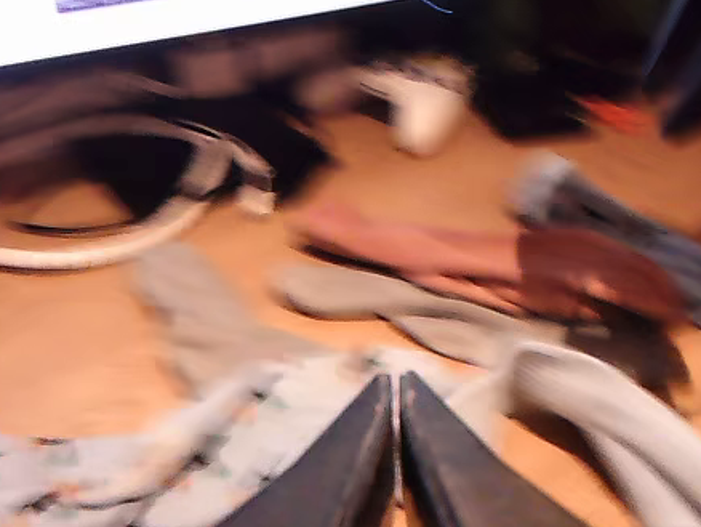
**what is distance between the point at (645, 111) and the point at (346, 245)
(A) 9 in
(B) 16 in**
(B) 16 in

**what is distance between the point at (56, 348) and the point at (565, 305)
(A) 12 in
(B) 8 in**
(A) 12 in

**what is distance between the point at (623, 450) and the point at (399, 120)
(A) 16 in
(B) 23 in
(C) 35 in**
(A) 16 in

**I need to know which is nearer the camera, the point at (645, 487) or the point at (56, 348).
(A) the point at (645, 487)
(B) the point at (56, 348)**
(A) the point at (645, 487)

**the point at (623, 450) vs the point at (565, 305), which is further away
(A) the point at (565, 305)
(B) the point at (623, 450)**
(A) the point at (565, 305)

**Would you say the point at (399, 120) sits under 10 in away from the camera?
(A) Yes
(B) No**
(B) No

